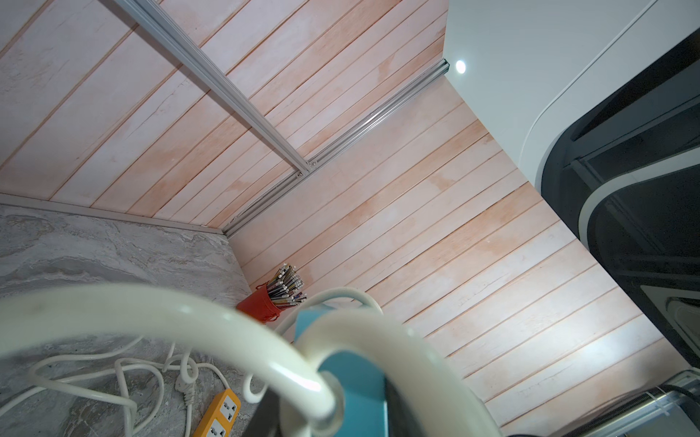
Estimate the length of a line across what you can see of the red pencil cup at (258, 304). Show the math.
Real size: about 9.3 cm
Opposite edges: (250, 295), (272, 320)
Apparent size = sqrt((272 - 250)^2 + (320 - 295)^2) = 33 px
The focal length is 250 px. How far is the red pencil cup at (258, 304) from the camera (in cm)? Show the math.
Depth = focal length * real size / apparent size = 250 * 9.3 / 33 = 70.5 cm
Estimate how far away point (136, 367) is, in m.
0.399
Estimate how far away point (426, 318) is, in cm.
76.9
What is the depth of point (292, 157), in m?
0.742
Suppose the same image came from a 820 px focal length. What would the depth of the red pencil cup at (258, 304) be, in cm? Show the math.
Depth = focal length * real size / apparent size = 820 * 9.3 / 33 = 231.1 cm
